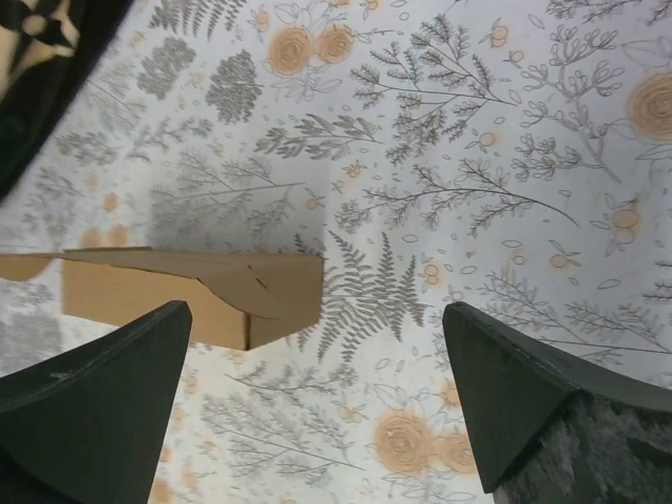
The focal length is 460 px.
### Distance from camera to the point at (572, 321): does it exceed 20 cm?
Yes

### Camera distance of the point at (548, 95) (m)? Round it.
The point at (548, 95) sits about 0.29 m away.

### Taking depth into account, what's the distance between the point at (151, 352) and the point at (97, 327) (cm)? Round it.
40 cm

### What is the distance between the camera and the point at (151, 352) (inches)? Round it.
Looks like 5 in.

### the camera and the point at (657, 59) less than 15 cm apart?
No

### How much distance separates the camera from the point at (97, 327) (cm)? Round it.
46 cm.

